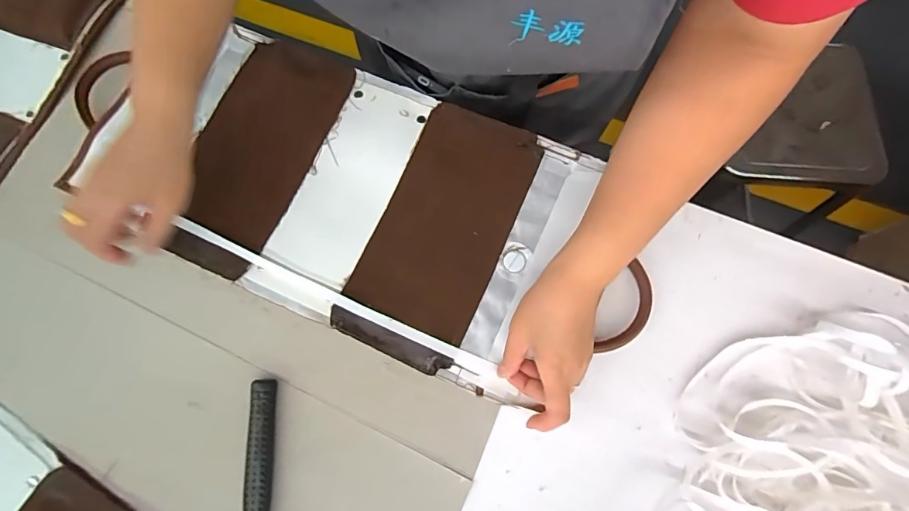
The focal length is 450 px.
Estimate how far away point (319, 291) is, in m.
0.412
